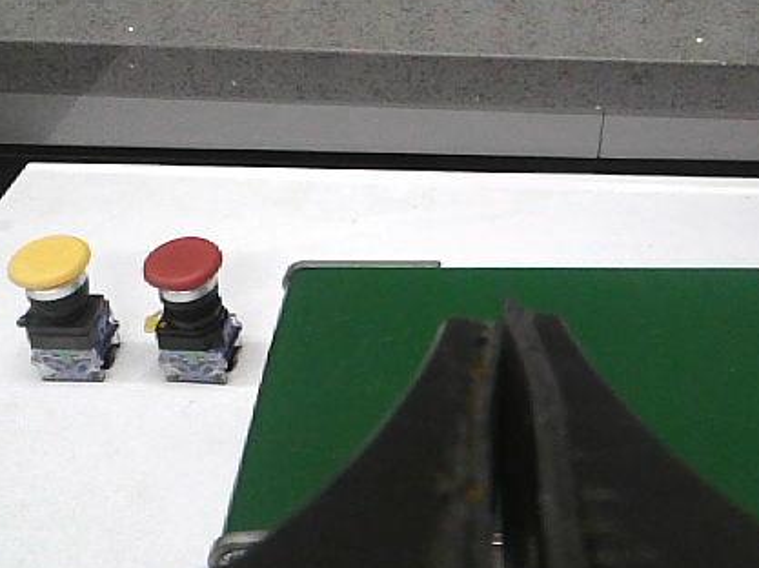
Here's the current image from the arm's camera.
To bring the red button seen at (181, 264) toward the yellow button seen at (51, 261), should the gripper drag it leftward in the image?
yes
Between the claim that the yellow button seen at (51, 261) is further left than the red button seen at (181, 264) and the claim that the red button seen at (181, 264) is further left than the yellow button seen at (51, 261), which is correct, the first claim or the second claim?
the first claim
